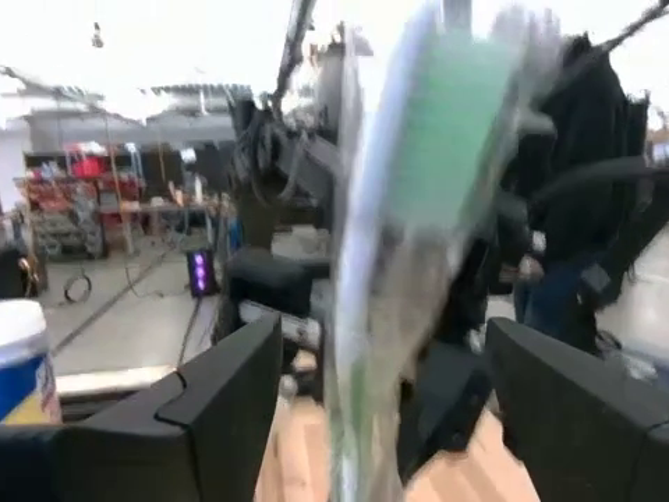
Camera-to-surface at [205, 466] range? roughly 6.3 cm
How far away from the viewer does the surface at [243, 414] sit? roughly 7.8 cm
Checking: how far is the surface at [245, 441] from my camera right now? roughly 8.1 cm
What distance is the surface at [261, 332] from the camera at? roughly 9.4 cm
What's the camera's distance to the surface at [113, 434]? roughly 4.3 cm
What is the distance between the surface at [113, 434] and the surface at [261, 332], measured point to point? roughly 5.1 cm
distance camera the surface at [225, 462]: roughly 7.1 cm
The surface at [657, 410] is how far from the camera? roughly 6.1 cm
